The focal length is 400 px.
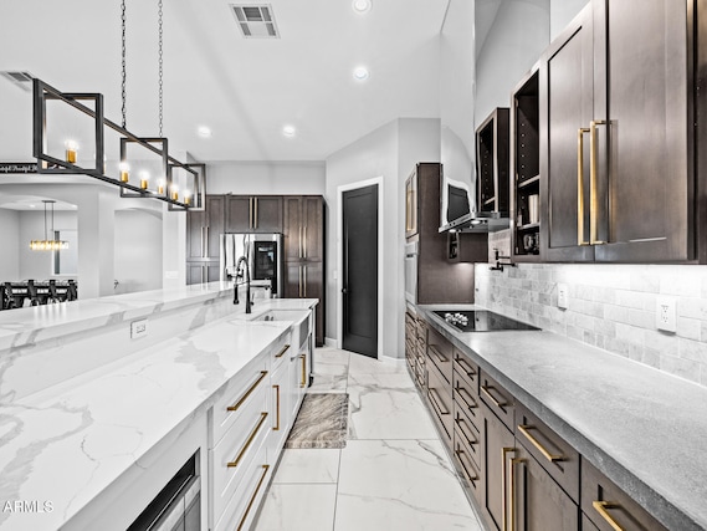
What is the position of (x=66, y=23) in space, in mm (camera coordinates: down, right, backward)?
(-1984, -2346, -3338)

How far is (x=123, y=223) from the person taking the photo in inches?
398

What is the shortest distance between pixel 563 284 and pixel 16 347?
2.39 meters

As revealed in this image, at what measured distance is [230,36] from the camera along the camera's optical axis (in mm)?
3617

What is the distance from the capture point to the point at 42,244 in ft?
33.0

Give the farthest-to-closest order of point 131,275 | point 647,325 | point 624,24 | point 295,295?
point 131,275, point 295,295, point 647,325, point 624,24

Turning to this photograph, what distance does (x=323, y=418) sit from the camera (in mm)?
3369

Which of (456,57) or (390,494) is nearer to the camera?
(390,494)

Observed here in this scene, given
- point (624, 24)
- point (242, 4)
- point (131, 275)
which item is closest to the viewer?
point (624, 24)

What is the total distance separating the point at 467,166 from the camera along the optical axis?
278 centimetres

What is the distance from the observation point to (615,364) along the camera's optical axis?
5.23 feet

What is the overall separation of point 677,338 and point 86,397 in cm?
203

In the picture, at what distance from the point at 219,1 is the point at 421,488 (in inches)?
147

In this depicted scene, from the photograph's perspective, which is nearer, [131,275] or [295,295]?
[295,295]

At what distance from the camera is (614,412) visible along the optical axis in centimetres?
111

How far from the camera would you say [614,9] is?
1.24m

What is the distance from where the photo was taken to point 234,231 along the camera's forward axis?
20.8 feet

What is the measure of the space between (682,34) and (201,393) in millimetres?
1663

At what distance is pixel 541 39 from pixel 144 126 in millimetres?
5152

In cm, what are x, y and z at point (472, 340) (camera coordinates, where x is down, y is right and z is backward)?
(39, 63, -212)

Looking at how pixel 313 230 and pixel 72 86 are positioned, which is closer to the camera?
pixel 72 86

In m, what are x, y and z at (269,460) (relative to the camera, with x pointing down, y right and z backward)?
(1.09, -0.47, -2.26)

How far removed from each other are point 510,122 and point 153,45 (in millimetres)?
3288
